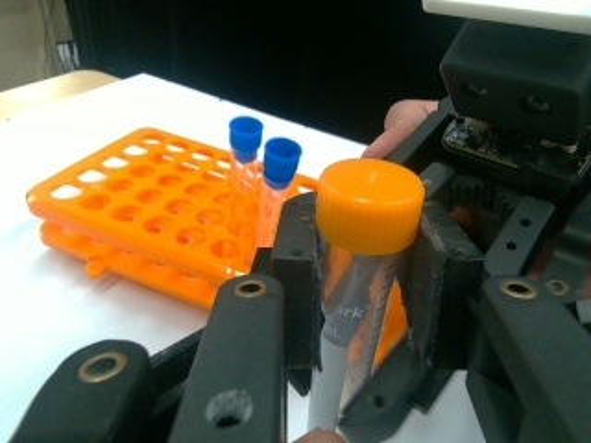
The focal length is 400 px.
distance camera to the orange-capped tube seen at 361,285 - 0.091 metres
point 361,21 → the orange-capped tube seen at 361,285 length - 1.030 metres
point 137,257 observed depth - 0.261 metres
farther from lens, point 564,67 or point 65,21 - point 65,21
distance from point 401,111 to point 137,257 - 0.183 metres
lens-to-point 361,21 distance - 0.975 metres
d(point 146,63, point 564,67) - 1.470 metres
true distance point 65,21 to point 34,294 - 1.736 metres
